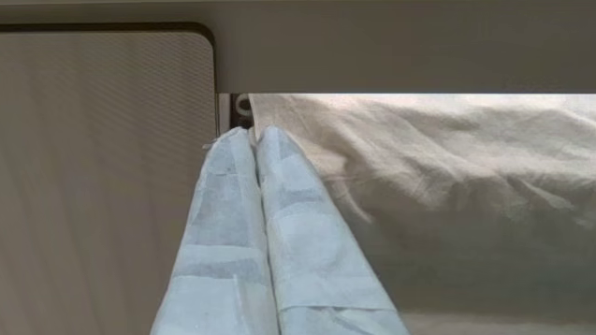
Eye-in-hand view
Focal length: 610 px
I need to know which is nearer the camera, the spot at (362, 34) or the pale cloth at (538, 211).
Looks like the spot at (362, 34).

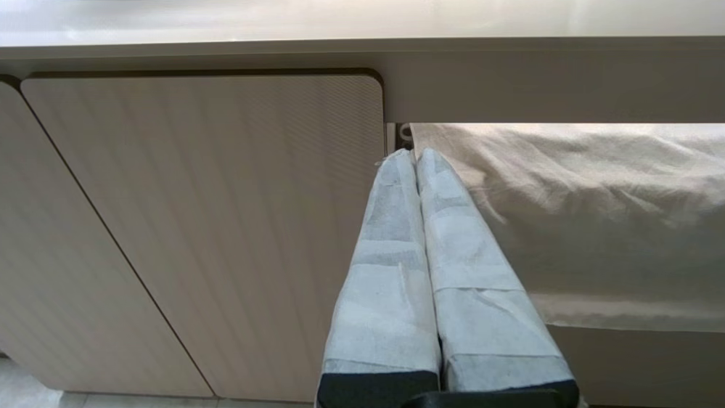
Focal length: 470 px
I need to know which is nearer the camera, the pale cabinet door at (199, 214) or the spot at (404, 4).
Looks like the spot at (404, 4).

